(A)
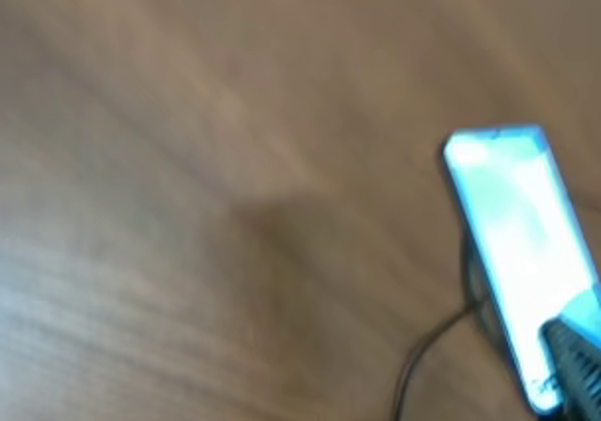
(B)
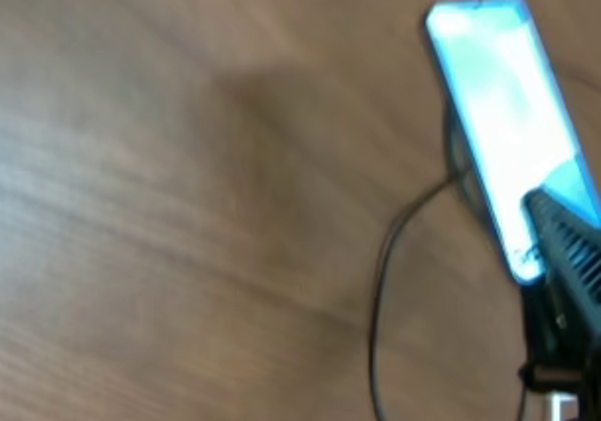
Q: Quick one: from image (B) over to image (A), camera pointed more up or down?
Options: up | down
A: up
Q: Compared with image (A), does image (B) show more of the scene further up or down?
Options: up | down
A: down
